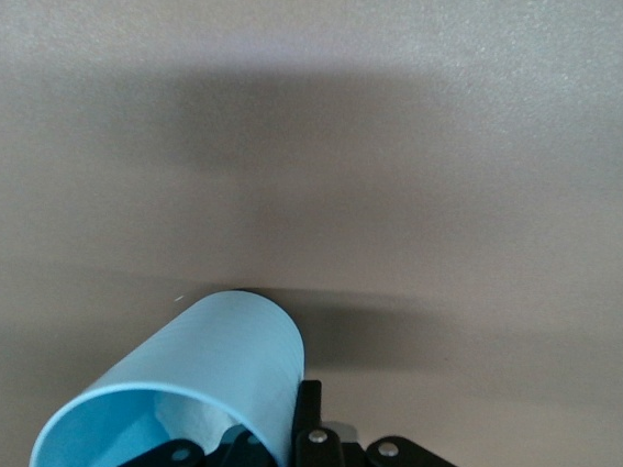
What's the camera depth reading for the point at <437, 389>? [metres] No need to be exact.
Answer:
~0.20 m
need distance the point at <389, 258> to the point at <541, 443>
[metres] No need to be exact.
Answer:
~0.12 m
How far does the camera sit from the point at <269, 207>? [metres] No need to be exact.
Answer:
~0.18 m
Is the point at <208, 26> or the point at <541, 443> the nearer one?
Answer:
the point at <208, 26>
How far from the camera would you say the point at <368, 226> is? [metres] No need to be exact.
Answer:
~0.18 m
Compute the depth of the point at <437, 315> in camera coordinates. [metres] No need to be exact.
Answer:
~0.19 m
Guess how far the point at <389, 258> is from the lens. [metres] No need to be exact.
Answer:
~0.18 m
